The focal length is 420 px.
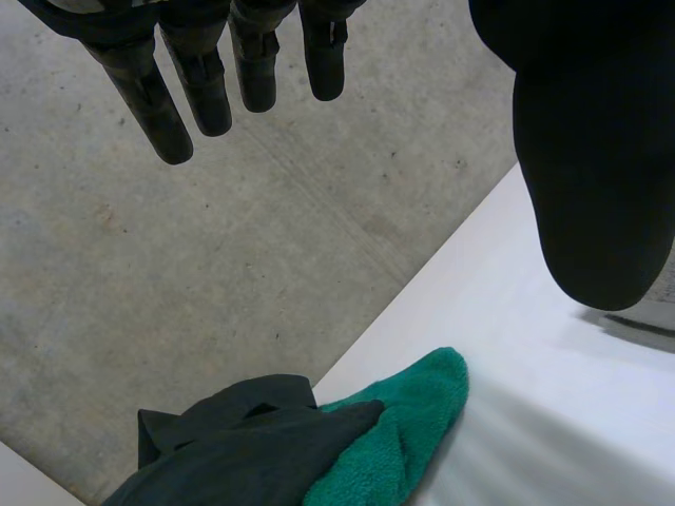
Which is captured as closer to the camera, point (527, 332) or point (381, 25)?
point (527, 332)

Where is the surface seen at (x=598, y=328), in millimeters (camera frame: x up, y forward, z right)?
(-51, 292, 185)

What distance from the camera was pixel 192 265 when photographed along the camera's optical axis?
2.057ft

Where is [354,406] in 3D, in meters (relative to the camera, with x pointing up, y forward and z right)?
(-0.130, 0.360, 0.014)

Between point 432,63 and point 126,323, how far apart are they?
0.65m

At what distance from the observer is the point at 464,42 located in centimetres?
71.1

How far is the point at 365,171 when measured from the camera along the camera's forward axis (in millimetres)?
680

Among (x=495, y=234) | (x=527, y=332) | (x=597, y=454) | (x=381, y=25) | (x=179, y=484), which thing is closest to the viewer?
(x=597, y=454)

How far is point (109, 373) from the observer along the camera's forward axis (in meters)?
0.61

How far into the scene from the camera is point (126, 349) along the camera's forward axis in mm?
611

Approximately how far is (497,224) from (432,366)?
0.913ft

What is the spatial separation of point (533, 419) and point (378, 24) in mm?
640

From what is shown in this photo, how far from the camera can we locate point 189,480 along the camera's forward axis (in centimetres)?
27.7

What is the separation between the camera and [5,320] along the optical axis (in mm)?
578

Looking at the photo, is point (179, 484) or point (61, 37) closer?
point (179, 484)

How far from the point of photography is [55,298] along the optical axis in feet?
1.94
